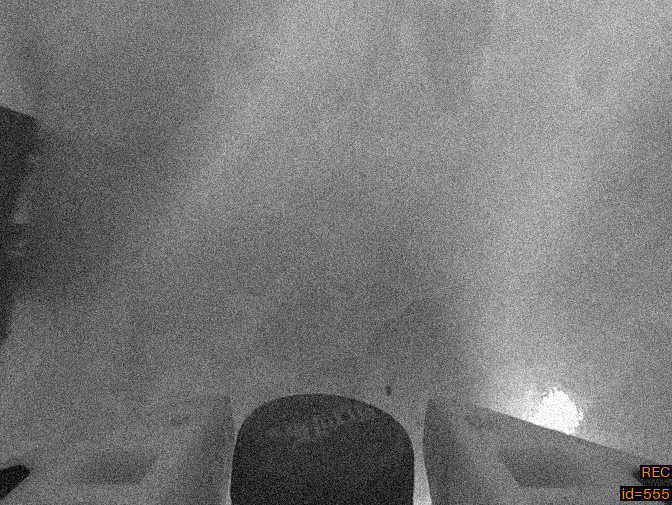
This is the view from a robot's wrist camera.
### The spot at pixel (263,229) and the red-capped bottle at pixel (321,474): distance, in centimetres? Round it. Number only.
5

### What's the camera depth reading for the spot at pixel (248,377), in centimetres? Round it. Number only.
11

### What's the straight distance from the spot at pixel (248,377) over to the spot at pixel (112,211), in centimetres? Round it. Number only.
5

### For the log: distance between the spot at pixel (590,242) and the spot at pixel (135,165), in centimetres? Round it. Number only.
10

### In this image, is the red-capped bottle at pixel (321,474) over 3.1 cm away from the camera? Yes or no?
yes

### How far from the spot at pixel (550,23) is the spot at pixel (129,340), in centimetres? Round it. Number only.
12

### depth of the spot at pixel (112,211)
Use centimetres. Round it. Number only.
11

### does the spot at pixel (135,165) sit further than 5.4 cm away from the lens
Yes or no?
yes

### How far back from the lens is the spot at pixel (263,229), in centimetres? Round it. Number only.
11

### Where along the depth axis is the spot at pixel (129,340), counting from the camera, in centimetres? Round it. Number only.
12

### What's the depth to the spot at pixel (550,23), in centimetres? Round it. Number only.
10

